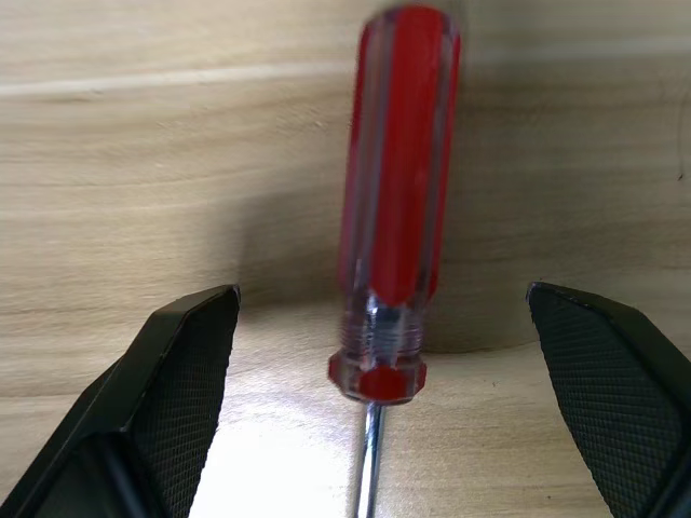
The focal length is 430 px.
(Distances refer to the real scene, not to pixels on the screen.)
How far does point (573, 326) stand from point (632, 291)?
0.129 ft

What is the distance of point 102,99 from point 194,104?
0.02 metres

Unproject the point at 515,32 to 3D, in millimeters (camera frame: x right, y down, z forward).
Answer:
(42, -57, 105)

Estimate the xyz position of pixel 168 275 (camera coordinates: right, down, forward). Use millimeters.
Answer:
(-45, 4, 110)

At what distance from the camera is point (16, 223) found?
0.11 metres

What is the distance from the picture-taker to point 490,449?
0.11 m

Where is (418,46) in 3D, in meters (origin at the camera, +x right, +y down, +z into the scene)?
(0.015, -0.044, 0.088)

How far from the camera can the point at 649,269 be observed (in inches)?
4.26

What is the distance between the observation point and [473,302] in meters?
0.11

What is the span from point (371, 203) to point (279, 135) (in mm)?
33

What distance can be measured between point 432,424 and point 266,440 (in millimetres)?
43

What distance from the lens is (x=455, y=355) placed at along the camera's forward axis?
109mm

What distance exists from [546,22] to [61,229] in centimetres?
13.5

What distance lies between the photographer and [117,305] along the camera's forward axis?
0.363ft

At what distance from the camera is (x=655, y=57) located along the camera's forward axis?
0.350ft

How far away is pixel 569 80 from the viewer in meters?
0.11

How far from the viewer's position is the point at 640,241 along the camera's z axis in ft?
0.35

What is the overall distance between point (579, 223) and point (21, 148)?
14.5 cm
